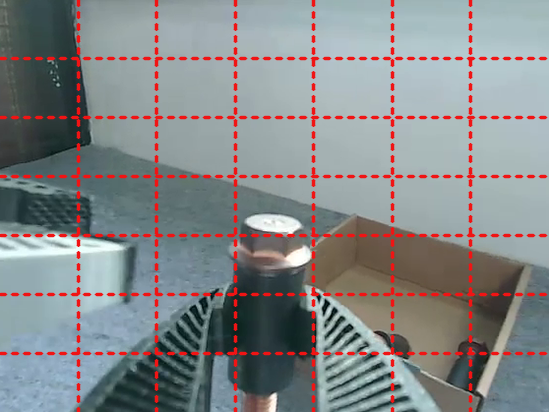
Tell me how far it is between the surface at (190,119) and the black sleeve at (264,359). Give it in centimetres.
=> 55.8 centimeters
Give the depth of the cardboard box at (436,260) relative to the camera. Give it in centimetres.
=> 36.9 centimeters
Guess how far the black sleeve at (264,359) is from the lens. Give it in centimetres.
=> 11.3 centimeters
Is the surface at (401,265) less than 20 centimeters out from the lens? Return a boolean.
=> False
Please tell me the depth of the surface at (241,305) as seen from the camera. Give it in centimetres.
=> 11.2 centimeters
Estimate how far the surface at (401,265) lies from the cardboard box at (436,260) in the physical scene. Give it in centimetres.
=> 3.3 centimeters
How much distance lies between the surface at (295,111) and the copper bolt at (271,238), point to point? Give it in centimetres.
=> 43.9 centimeters
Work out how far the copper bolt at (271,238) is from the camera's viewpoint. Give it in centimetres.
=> 10.7 centimeters
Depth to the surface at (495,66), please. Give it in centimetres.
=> 39.1 centimeters
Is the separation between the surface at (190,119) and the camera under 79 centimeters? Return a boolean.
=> True
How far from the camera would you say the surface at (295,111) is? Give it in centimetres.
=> 52.8 centimeters
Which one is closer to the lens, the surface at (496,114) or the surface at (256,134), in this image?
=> The surface at (496,114)
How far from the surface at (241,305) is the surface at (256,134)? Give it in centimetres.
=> 47.7 centimeters
